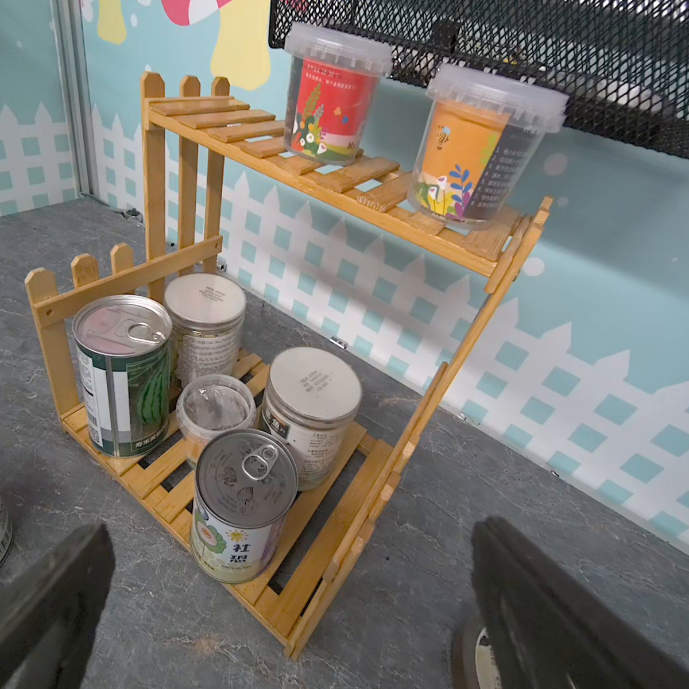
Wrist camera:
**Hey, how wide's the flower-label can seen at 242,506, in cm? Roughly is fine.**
about 7 cm

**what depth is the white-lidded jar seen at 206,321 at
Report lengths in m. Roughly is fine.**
about 0.38 m

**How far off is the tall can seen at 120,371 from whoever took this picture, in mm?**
about 297 mm

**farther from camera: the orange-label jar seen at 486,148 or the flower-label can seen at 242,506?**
the flower-label can

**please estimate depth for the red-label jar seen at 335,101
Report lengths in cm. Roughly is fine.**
about 24 cm

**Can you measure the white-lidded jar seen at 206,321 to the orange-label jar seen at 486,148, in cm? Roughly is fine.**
about 27 cm

